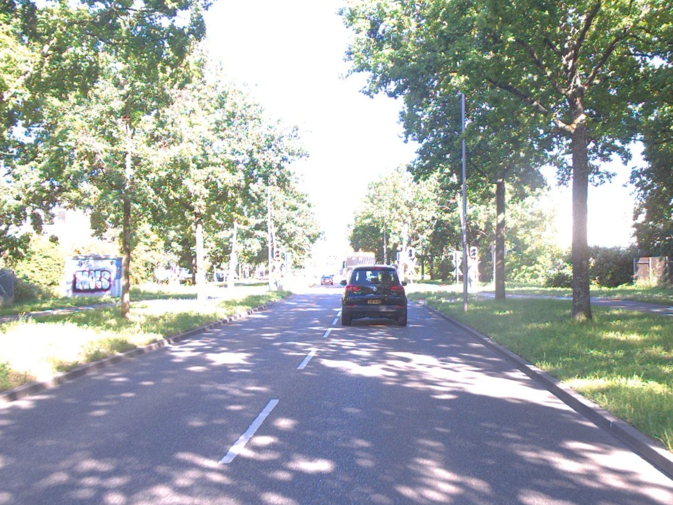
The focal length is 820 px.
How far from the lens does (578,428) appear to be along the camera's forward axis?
7.91 meters

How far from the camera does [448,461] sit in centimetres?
657

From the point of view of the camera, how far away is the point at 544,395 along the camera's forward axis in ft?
32.8

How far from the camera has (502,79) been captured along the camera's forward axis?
19.4 meters

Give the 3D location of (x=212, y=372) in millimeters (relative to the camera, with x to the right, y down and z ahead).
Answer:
(-1932, 1785, 12965)

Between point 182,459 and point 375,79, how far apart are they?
12.3 m

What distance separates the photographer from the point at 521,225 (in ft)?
229

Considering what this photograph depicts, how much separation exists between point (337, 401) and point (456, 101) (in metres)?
19.9

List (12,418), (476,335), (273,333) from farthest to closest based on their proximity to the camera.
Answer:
1. (273,333)
2. (476,335)
3. (12,418)

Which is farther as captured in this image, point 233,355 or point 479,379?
point 233,355

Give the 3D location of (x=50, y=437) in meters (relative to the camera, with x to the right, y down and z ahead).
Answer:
(-2.81, 1.73, 8.29)

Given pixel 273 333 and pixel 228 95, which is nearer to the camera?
pixel 273 333

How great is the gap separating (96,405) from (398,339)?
30.0 feet

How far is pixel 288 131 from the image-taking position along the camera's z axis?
36.7 m

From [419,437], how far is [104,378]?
680cm

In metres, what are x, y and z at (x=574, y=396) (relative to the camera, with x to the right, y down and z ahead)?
(2.83, 1.63, 9.52)

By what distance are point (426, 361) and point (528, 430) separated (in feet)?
19.4

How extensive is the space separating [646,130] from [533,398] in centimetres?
1942

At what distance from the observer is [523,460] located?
6.58 metres

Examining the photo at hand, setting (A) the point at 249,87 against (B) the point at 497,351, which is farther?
(A) the point at 249,87

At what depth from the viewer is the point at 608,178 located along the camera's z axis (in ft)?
105

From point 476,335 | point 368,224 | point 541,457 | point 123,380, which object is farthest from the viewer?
point 368,224

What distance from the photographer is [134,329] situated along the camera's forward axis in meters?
20.6
